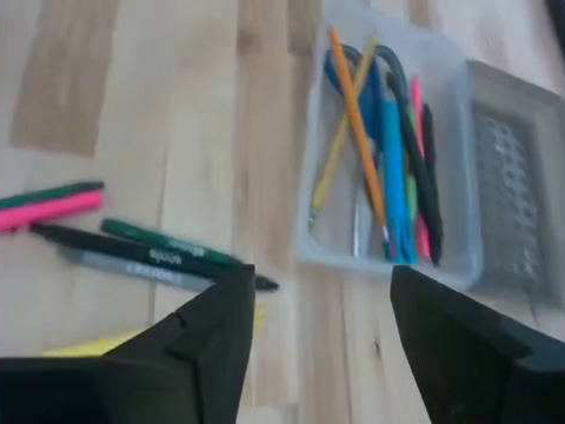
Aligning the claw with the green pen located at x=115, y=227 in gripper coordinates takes 0.111 m to the left and 0.029 m down.
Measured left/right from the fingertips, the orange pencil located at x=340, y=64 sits 0.028 m to the right.
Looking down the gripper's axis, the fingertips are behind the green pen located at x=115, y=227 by 0.107 m.
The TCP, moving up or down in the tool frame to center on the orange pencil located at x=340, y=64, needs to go 0.061 m up.
